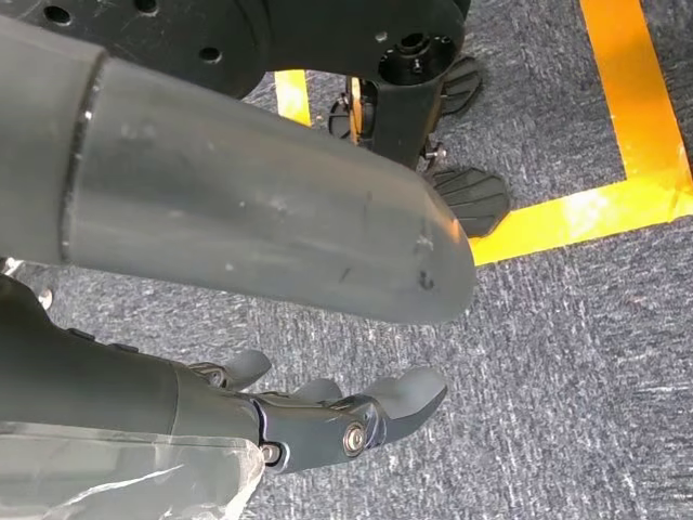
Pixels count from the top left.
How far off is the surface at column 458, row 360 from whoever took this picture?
The surface at column 458, row 360 sits about 0.627 m away.
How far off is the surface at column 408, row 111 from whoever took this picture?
The surface at column 408, row 111 sits about 0.367 m away.
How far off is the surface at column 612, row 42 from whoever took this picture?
The surface at column 612, row 42 sits about 0.613 m away.
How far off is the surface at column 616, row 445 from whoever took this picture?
The surface at column 616, row 445 sits about 0.533 m away.
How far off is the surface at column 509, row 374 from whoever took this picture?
The surface at column 509, row 374 sits about 0.596 m away.
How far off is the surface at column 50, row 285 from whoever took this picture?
The surface at column 50, row 285 sits about 1.029 m away.
